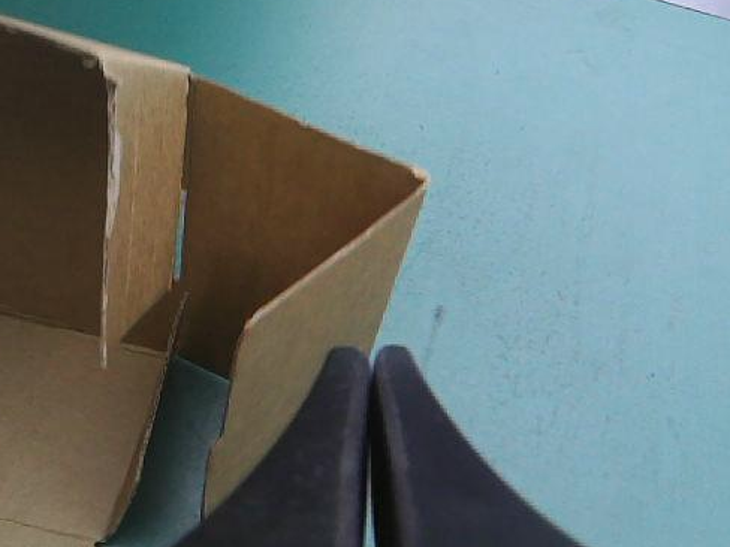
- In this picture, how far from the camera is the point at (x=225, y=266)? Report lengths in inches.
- 13.2 in
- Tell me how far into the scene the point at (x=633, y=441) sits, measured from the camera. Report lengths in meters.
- 0.434 m
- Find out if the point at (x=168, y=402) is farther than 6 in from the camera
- Yes
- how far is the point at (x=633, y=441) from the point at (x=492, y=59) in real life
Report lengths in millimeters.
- 296 mm
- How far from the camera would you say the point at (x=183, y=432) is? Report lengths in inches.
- 15.5 in
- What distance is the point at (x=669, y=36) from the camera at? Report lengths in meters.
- 0.609 m
